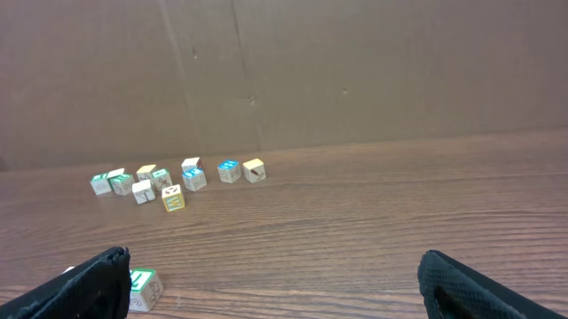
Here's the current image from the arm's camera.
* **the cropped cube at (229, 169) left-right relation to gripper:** left
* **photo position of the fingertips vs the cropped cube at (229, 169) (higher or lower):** lower
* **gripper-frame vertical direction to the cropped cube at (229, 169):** down
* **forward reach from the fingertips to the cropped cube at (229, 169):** 401 mm
